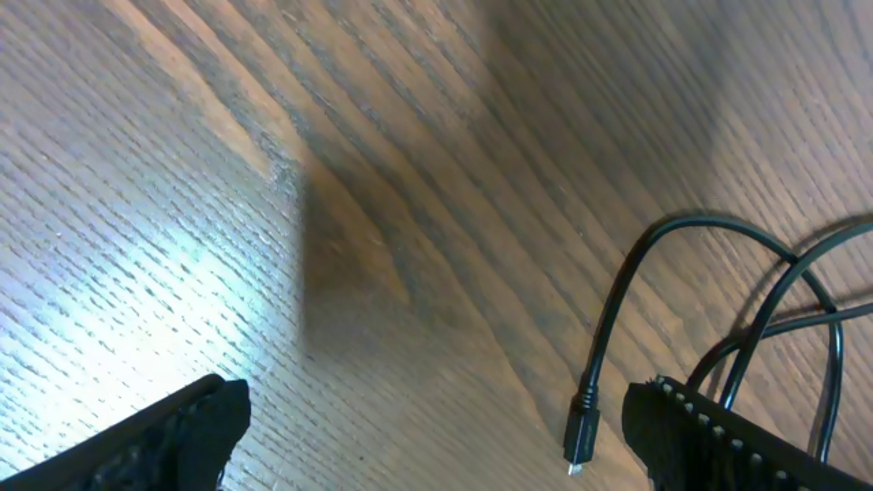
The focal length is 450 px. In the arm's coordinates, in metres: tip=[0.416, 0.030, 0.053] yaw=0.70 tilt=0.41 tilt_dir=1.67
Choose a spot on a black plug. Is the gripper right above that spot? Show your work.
Black plug: at (583, 420)
Where the gripper would land: (394, 320)
Offset right in the picture ≈ 0.075 m
Offset up in the picture ≈ -0.043 m
Picture right, in the arm's axes = (cos(yaw), sin(yaw)) = (cos(0.70), sin(0.70)) = (0.765, 0.644)
Picture up, in the arm's axes = (-sin(yaw), cos(yaw)) = (-0.644, 0.765)
Move = offset right · picture right + offset up · picture up = 0.075 · (0.765, 0.644) + (-0.043) · (-0.644, 0.765) = (0.085, 0.015) m
Target = tip + move = (0.416, 0.030) + (0.085, 0.015) = (0.501, 0.045) m
Distance to move = √(0.085² + 0.015²) = 0.086 m
Lined up (within 0.02 m)? 0.086 ≥ 0.02, so no
